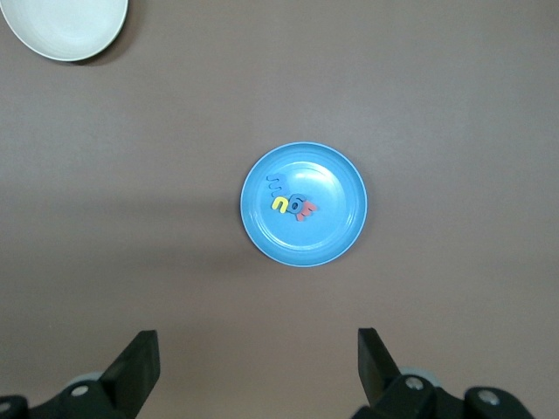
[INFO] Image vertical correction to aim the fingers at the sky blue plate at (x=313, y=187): up
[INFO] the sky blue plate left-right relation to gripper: right
